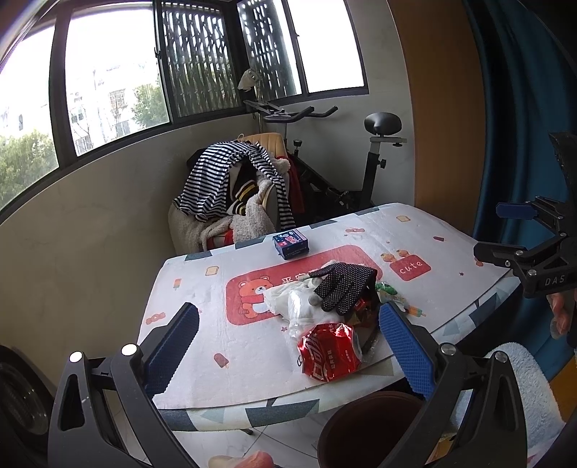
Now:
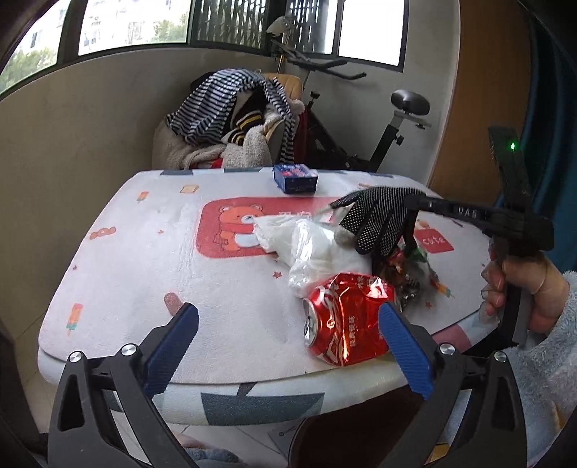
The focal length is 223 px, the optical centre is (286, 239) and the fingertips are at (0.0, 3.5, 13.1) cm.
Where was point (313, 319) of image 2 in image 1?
[301, 356]
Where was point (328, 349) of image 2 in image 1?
[314, 372]
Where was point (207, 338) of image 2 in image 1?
[244, 378]
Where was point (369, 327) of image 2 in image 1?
[341, 354]
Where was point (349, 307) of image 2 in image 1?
[327, 345]
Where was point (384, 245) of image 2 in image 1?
[343, 306]
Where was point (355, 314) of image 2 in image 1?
[331, 348]
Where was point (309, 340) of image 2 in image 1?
[302, 369]
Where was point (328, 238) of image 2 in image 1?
[308, 302]
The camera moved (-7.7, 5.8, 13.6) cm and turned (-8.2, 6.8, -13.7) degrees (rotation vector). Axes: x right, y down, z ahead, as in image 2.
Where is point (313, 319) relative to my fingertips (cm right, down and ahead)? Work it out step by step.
Match in image 1: (301, 356)
Lens distortion: too large to triangulate
Depth by eye ≈ 19.0 cm
Right of the camera ≈ 2.4 cm
Down from the camera ≈ 7.2 cm
From the fingertips = (right, down, depth) - fingertips = (2.4, 7.2, 19.0) - (0.0, 3.5, 13.1) = (2.4, 3.7, 5.9) cm
If I closed now, would that point be between the fingertips? no
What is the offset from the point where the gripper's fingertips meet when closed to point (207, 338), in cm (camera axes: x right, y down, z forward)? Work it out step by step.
Match in image 1: (244, 378)
Lens distortion: too large to triangulate
Depth by eye ≈ 21.0 cm
Right of the camera ≈ -8.5 cm
Down from the camera ≈ 10.7 cm
From the fingertips = (right, down, depth) - fingertips = (-8.5, 10.7, 21.0) - (0.0, 3.5, 13.1) = (-8.5, 7.2, 7.9) cm
If I closed now, would that point be between the fingertips? no
